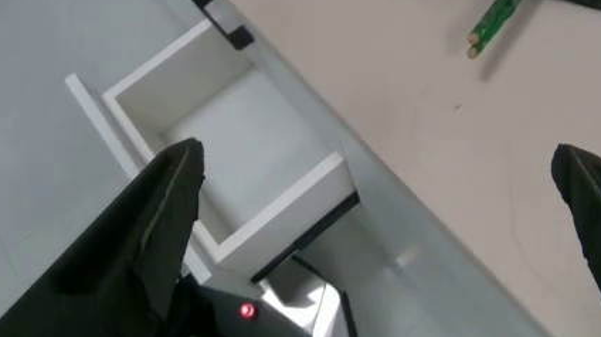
> If I drew a straight line from the drawer at (223, 126) to the spot at pixel (285, 307), how long would it be, in metres? Roughly is fine.
Looks like 0.34 meters.
> Tell which is farther away: the spot at pixel (270, 285) or the spot at pixel (370, 10).
The spot at pixel (270, 285) lies farther out.
> Tell me the distance between the spot at pixel (379, 33) and the spot at pixel (240, 223). Report lengths in metres. Roughly is fine.
Approximately 0.47 meters.
> I'd like to know which is nearer the camera: the spot at pixel (485, 121) or the drawer at (223, 126).
The spot at pixel (485, 121) is in front.
> depth check: the spot at pixel (272, 162) beyond the spot at pixel (379, 33)?
yes
